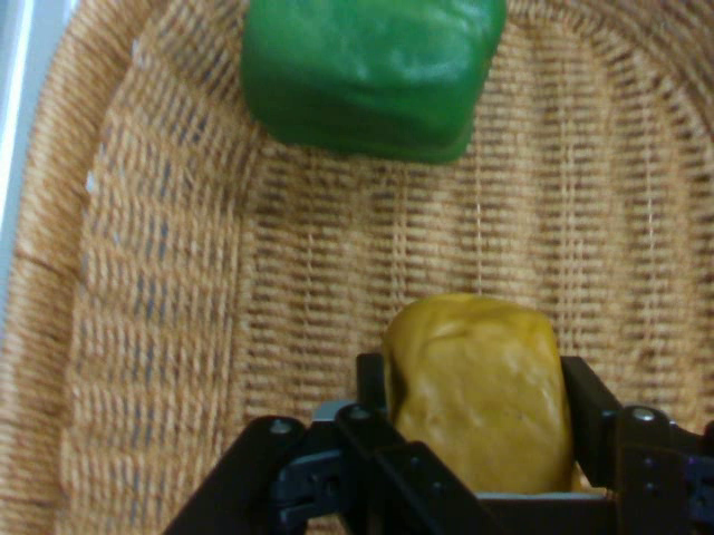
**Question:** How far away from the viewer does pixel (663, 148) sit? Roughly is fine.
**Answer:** roughly 9 inches

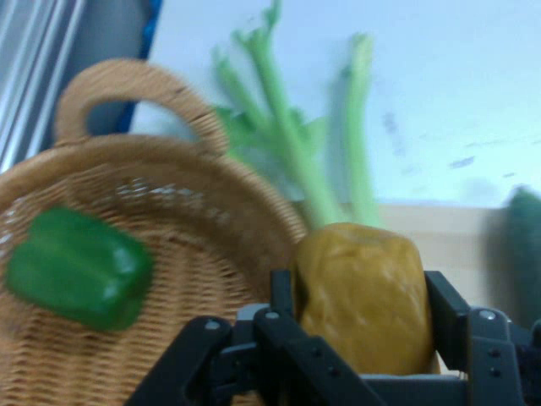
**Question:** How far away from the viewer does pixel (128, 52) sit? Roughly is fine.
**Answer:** roughly 18 inches

